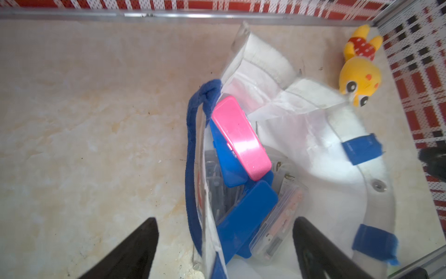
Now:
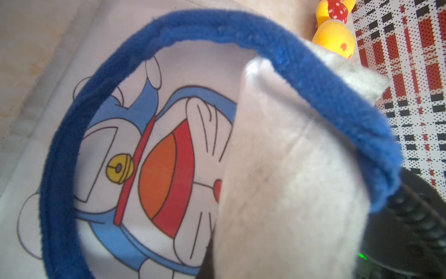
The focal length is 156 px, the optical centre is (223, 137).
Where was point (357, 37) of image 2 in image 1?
[394, 69]
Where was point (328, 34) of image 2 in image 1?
[353, 68]
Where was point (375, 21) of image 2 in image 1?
[412, 54]
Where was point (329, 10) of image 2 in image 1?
[356, 49]
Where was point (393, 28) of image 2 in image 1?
[431, 60]
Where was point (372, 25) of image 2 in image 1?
[409, 58]
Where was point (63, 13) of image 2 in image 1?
[173, 61]
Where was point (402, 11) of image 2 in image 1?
[439, 45]
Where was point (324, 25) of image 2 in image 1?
[350, 61]
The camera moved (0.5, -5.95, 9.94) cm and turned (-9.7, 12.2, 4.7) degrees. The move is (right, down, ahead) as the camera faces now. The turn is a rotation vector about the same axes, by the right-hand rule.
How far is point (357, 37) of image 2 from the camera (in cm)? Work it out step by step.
In image 1: (394, 69)
Lens distortion: small, but non-square pixels can throw off triangulation
Depth by eye ≈ 56.9 cm
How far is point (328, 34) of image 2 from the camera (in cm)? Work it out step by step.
In image 1: (353, 68)
Lens distortion: small, but non-square pixels can throw off triangulation
Depth by eye ≈ 35.2 cm
